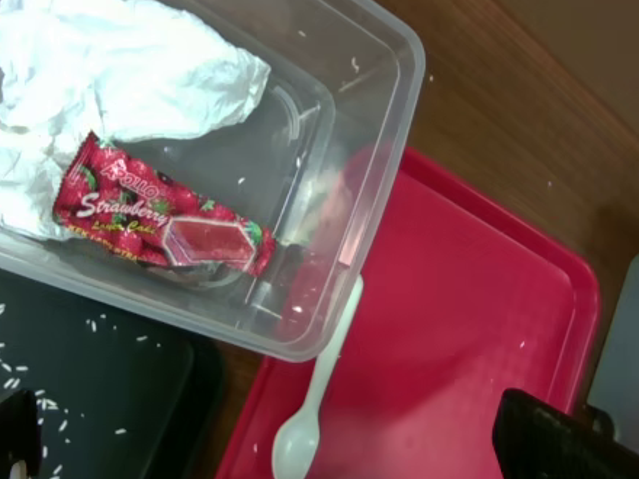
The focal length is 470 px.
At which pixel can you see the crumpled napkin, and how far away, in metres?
(95, 71), 0.255 metres

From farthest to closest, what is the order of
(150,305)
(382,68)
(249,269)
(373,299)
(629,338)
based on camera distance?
(629,338) > (373,299) > (249,269) > (382,68) > (150,305)

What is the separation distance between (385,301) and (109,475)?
226 millimetres

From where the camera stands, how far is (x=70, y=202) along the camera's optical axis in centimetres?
24.5

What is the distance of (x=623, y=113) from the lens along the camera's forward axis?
0.505 meters

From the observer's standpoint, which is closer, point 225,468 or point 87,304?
point 87,304

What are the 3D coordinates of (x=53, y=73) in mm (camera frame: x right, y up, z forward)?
(-147, 92, 247)

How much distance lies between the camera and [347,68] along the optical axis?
302mm

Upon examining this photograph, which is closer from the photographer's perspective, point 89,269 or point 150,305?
point 150,305

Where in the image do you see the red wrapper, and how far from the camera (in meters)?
[160,215], 0.278 meters

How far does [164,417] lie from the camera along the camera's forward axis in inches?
11.55

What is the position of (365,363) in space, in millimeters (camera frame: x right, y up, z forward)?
(34, -94, 362)

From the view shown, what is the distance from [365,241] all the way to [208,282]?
112 mm

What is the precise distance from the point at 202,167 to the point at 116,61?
0.080 m

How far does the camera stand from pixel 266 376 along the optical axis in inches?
12.70

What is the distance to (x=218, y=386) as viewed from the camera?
0.308 m

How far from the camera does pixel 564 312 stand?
0.463m

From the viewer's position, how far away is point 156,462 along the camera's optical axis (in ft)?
0.950

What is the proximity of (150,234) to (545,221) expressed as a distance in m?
0.357
